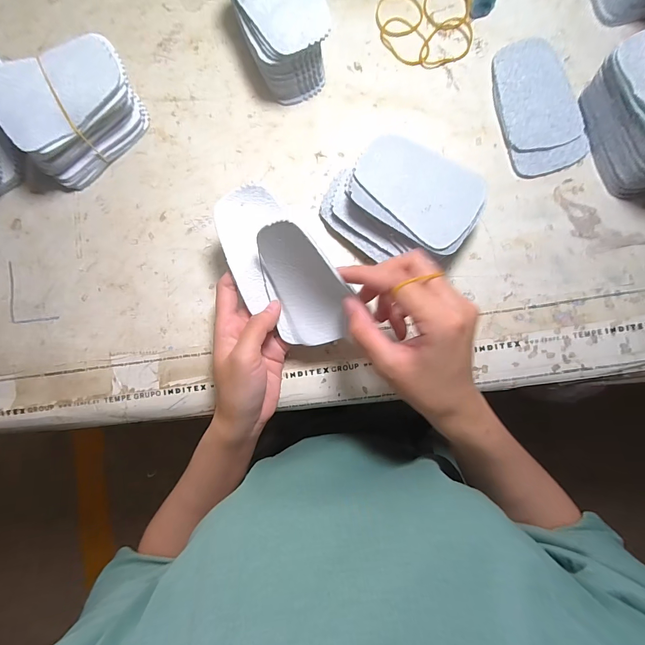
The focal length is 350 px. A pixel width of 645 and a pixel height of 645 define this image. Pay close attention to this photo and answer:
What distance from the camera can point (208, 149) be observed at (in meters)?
0.339

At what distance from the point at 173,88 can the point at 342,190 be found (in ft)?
0.636

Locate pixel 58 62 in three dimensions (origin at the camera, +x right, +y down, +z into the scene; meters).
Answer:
(-0.209, -0.204, 0.284)

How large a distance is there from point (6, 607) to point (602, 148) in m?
2.501

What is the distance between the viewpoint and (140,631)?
0.561ft

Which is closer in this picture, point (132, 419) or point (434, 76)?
point (132, 419)

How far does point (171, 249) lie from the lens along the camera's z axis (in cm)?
32.6

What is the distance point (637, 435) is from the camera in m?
1.094

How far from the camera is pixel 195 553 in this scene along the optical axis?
7.98 inches

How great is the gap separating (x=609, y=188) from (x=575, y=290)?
0.095 metres

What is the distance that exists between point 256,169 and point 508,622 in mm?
364

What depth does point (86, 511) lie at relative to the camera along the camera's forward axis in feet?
3.470

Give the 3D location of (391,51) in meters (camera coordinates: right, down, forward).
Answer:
(0.062, -0.249, 0.353)

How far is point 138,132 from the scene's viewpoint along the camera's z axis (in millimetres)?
333

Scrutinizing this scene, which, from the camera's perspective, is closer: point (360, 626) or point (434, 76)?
point (360, 626)

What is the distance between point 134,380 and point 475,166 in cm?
36.7

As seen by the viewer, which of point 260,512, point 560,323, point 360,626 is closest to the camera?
point 360,626

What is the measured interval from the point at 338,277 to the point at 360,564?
6.75 inches

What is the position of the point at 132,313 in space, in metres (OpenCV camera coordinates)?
(-0.177, -0.007, 0.320)

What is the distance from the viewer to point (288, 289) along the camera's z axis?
10.92 inches

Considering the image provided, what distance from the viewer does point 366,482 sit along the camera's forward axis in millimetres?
242

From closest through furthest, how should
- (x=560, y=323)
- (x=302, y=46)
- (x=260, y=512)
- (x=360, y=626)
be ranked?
(x=360, y=626), (x=260, y=512), (x=302, y=46), (x=560, y=323)

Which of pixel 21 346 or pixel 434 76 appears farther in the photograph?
pixel 434 76
